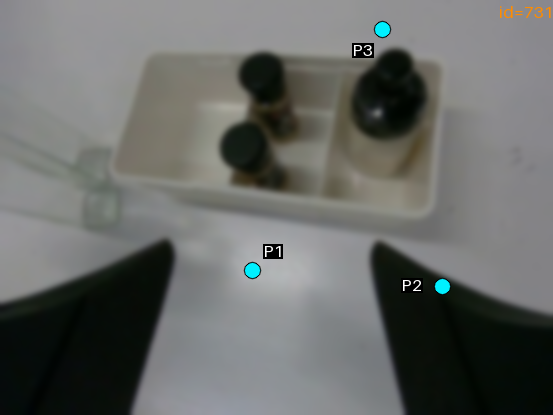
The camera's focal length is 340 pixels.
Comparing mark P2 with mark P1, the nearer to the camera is mark P2.
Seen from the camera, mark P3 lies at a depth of 407 mm.
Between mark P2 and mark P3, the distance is 399 mm.
